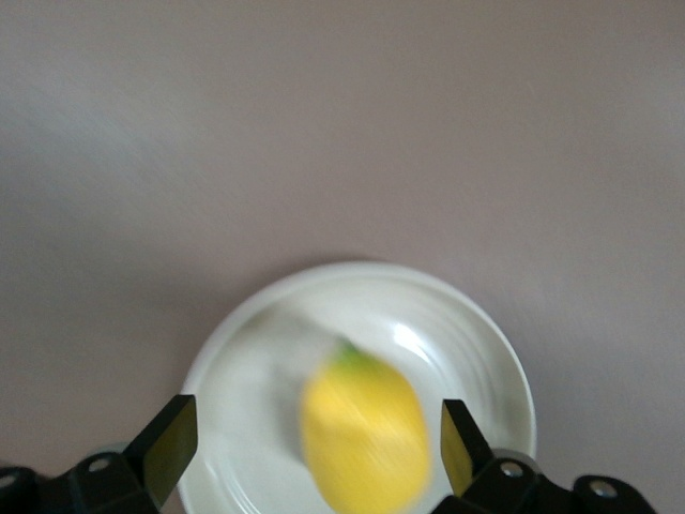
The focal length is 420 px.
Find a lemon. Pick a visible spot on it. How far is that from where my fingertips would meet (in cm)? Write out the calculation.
Where the fingertips would meet: pixel (319, 418), depth ≈ 16.4 cm
Lemon: pixel (365, 434), depth ≈ 17.7 cm
Forward = object depth − fingertip depth = 17.7 − 16.4 = 1.3 cm
Right of the fingertips ≈ 1.9 cm
Down from the fingertips ≈ 1.1 cm
Total distance = √(forward² + right² + down²) = √(1.3² + 1.9² + 1.1²) = 2.6 cm
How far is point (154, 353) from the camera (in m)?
0.233
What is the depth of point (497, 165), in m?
0.243
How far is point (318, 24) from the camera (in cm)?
22.9
